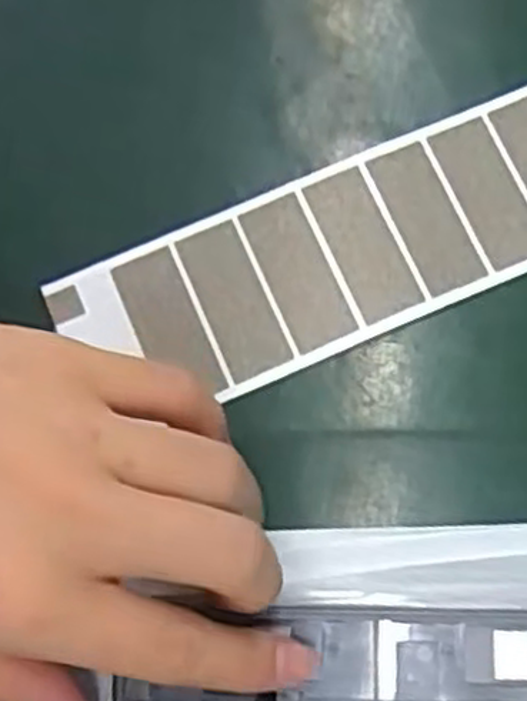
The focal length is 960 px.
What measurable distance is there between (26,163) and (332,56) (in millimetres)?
106

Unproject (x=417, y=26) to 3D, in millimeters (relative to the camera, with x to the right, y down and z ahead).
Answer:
(52, -108, 319)

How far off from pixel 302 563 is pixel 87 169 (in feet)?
0.462

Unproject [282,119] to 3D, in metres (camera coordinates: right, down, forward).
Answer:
(0.006, -0.075, 0.310)

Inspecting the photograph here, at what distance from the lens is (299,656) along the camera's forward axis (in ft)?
0.845

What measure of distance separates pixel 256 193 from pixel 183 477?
10.8 centimetres

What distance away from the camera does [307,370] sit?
0.291 metres

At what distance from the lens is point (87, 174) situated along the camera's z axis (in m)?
0.308

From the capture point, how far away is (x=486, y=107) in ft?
1.010

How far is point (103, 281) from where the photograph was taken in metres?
0.303

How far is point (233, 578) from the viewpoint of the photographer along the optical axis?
0.755ft

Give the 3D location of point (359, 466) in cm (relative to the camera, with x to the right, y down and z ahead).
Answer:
(2.8, 3.4, 28.1)

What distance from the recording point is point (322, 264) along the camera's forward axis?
29.8 cm

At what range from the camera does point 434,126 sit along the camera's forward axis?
0.307m

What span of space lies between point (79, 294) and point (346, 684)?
5.57 inches

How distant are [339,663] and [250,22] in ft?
0.673

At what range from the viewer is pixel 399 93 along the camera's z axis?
311mm

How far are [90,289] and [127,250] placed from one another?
1.7 cm
